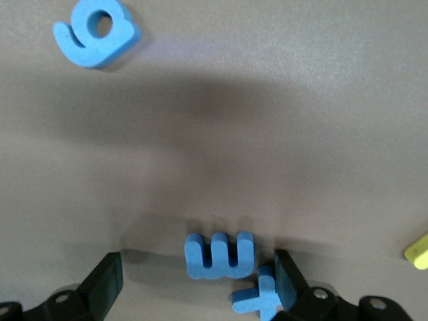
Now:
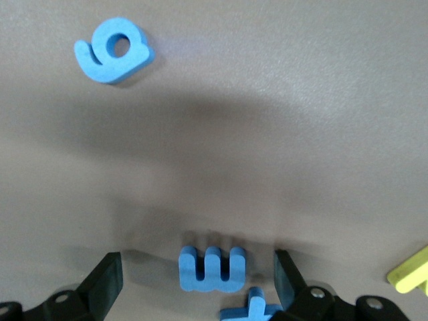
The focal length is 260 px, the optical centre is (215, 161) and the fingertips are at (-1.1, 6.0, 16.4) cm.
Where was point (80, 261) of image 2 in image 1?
[81, 259]
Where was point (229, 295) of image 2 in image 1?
[238, 279]
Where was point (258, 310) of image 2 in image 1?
[268, 289]
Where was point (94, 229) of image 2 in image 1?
[95, 222]
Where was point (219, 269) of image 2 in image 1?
[227, 255]
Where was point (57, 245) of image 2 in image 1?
[57, 243]
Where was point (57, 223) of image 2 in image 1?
[57, 218]
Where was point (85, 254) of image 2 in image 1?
[86, 250]
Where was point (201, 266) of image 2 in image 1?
[208, 253]
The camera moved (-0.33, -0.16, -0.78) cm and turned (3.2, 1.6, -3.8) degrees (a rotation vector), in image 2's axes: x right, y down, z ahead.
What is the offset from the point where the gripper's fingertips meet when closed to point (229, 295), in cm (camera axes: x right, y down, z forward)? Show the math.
In image 1: (238, 279)
Lens distortion: small
Without the rotation = (238, 279) rotated by (-3.2, -1.6, 3.8) degrees = (223, 298)
Shift in x = 223 - 229 = -6 px, too small to triangulate
Depth by eye: about 15.1 cm
Right of the camera = (x - centre x) * depth / focal length = (229 - 215) * 15.1 / 260 = 0.8 cm
Down from the camera = (y - centre y) * depth / focal length = (295 - 161) * 15.1 / 260 = 7.8 cm
Offset = (right, down, depth) - fingertips = (0.8, 7.8, 15.1) - (-1.1, 6.0, 16.4) = (1.9, 1.8, -1.3) cm
Is that point where the fingertips would close? maybe
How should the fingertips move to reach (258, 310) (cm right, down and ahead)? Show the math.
In image 1: (268, 289)
Lens distortion: small
Without the rotation = (268, 289) rotated by (-3.2, -1.6, 3.8) degrees = (253, 310)
Shift in x = 253 - 258 = -5 px, too small to triangulate
Depth by eye: about 14.4 cm
Right of the camera = (x - centre x) * depth / focal length = (258 - 215) * 14.4 / 260 = 2.4 cm
Down from the camera = (y - centre y) * depth / focal length = (310 - 161) * 14.4 / 260 = 8.3 cm
Offset = (right, down, depth) - fingertips = (2.4, 8.3, 14.4) - (-1.1, 6.0, 16.4) = (3.5, 2.3, -2.0) cm
Is that point where the fingertips would close? no
